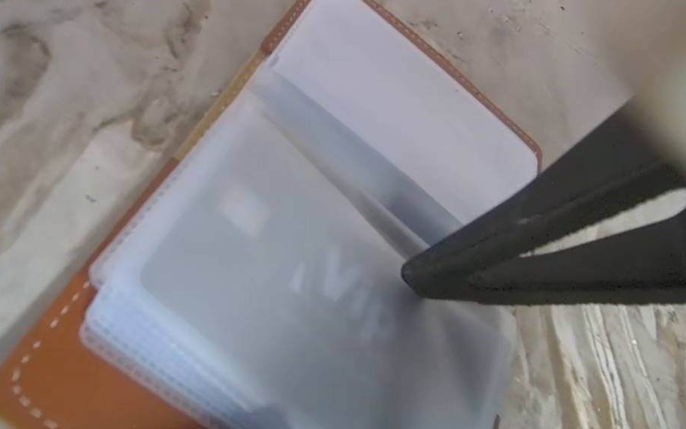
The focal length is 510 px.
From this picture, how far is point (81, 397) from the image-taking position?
3.49 inches

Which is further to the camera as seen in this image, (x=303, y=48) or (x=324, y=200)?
(x=303, y=48)

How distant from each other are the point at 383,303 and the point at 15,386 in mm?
79

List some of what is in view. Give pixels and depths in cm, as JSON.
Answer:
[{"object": "leather cover", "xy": [83, 400], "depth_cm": 8.9}]

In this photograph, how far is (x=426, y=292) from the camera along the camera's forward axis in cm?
13.1

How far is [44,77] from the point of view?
4.30 inches

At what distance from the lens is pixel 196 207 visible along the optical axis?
0.111m

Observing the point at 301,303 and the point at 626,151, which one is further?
the point at 301,303

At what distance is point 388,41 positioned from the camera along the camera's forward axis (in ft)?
0.561

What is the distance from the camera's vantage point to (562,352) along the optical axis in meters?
0.167

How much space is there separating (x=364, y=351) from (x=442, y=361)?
2.3 centimetres

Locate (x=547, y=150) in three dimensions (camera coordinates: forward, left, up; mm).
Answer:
(209, -80, 24)

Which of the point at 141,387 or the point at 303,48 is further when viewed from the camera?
the point at 303,48

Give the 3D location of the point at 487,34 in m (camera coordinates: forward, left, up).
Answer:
(0.221, -0.061, 0.072)

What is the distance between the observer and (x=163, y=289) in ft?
0.329

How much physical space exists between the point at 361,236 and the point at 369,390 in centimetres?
3.4

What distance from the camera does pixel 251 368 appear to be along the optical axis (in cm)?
10.4

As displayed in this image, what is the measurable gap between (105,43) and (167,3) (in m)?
0.024
